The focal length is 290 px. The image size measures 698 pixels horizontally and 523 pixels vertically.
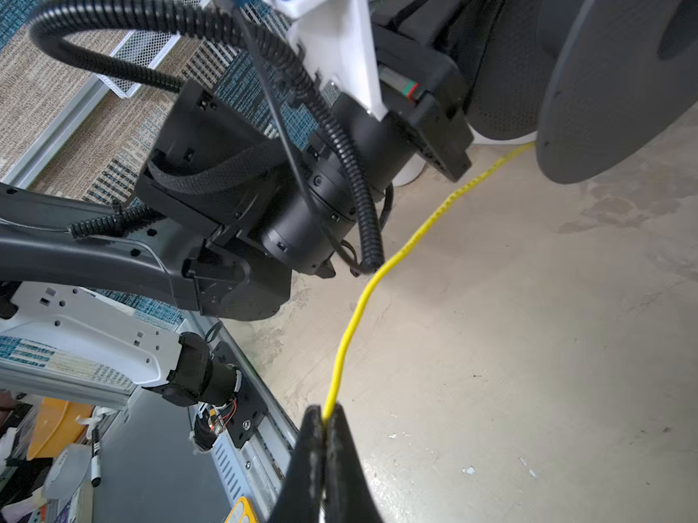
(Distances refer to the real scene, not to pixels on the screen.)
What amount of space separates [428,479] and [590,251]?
0.275m

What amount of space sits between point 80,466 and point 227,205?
81.5 cm

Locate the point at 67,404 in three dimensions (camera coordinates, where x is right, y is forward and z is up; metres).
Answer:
(-0.706, 0.679, -0.336)

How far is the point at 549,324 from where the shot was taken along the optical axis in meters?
0.317

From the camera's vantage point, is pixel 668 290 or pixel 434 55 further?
pixel 668 290

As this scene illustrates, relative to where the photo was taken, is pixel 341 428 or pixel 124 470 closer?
pixel 341 428

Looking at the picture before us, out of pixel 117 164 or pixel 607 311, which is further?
pixel 117 164

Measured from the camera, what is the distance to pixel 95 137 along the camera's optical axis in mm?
519

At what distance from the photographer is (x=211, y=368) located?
453 mm

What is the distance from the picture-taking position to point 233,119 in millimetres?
152

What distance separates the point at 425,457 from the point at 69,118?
726 millimetres

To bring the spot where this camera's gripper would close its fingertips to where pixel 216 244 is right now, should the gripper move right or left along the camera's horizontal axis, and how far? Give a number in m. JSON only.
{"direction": "left", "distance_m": 0.077}

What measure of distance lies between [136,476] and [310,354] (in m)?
0.431

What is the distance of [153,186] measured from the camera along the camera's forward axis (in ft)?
0.492

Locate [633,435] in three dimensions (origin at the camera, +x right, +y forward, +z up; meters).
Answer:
(0.222, 0.255, -0.128)

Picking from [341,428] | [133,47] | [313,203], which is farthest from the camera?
[133,47]

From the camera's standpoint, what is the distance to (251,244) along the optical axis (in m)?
0.200

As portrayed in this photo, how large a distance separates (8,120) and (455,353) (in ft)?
2.500

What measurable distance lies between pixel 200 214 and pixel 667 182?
0.435 metres

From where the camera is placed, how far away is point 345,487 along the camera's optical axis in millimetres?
64

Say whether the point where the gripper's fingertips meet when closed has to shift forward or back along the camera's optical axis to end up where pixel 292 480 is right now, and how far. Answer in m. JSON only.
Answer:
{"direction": "back", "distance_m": 0.029}

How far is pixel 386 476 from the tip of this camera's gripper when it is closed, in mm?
291

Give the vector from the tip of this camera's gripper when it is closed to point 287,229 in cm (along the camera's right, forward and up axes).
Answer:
(-2.9, 8.4, 6.8)

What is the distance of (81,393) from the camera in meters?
0.604

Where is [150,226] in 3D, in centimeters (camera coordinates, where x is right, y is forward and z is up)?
(-14.2, 19.8, 2.4)

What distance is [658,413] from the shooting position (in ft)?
0.833

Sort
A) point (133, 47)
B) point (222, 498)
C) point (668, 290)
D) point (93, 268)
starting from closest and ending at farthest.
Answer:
point (93, 268), point (668, 290), point (222, 498), point (133, 47)
